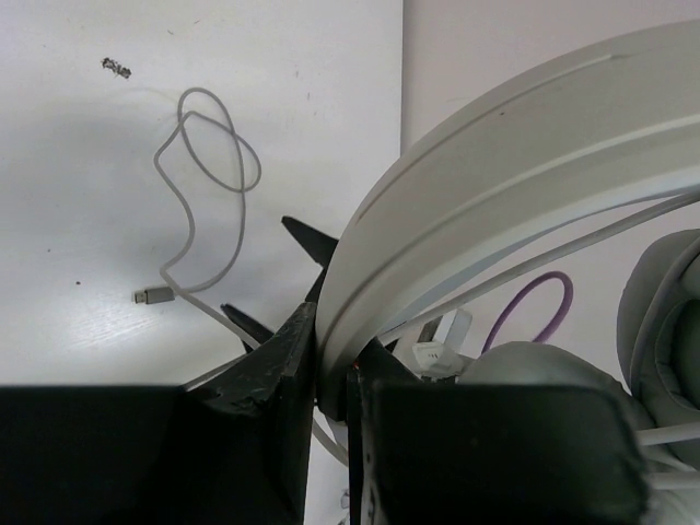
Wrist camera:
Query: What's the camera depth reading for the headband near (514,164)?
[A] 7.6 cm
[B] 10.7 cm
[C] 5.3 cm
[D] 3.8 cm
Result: [A] 7.6 cm
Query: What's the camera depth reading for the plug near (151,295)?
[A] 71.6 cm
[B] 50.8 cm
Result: [B] 50.8 cm
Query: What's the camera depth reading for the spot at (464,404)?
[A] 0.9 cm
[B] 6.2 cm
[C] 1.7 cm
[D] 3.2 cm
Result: [D] 3.2 cm
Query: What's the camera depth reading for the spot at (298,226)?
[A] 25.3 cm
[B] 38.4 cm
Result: [B] 38.4 cm
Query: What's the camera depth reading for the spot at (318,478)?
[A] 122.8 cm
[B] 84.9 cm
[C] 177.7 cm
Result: [B] 84.9 cm
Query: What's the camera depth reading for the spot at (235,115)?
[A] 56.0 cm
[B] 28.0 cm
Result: [A] 56.0 cm
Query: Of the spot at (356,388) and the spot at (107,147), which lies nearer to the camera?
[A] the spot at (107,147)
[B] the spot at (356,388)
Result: [B] the spot at (356,388)
